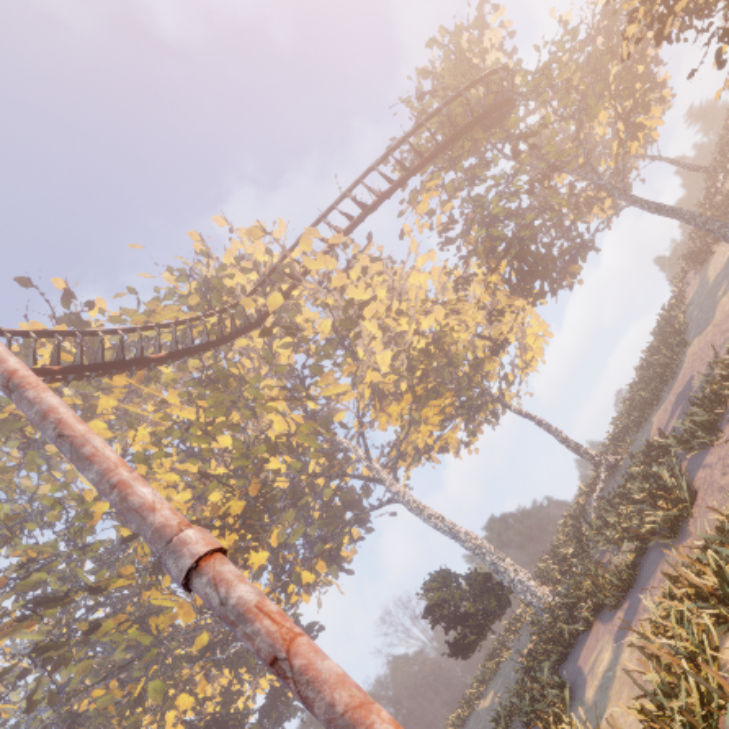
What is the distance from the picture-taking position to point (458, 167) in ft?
93.1

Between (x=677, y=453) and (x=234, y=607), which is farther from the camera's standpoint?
(x=677, y=453)

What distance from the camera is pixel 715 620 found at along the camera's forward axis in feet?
28.6

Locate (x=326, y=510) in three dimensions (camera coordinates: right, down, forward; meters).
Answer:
(-2.91, 11.50, 40.15)

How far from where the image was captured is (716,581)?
8788mm

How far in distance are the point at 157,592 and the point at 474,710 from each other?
69.8 feet

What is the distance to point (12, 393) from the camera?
260cm

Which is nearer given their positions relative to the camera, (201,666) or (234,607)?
(234,607)

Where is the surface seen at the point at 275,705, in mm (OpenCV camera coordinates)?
(-7124, 27582, 40703)

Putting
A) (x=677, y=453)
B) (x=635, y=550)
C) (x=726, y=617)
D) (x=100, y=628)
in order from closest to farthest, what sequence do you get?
(x=726, y=617) → (x=635, y=550) → (x=677, y=453) → (x=100, y=628)

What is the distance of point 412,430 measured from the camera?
3591cm

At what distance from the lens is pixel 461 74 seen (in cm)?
2754

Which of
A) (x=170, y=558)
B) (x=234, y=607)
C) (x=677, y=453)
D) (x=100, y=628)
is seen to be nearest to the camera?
(x=234, y=607)

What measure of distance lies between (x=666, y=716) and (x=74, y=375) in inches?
832

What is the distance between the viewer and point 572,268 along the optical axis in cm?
3052

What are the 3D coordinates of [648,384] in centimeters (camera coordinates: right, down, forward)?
(1688, 129, 3022)

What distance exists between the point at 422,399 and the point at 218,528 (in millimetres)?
14800

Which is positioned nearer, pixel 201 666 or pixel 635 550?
pixel 635 550

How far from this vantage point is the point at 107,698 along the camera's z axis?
2800 centimetres

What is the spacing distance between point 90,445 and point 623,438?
33.5 m

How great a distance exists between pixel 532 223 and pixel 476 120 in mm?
5974

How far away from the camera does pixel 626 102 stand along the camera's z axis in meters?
26.7

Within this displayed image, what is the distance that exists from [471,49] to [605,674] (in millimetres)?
28095
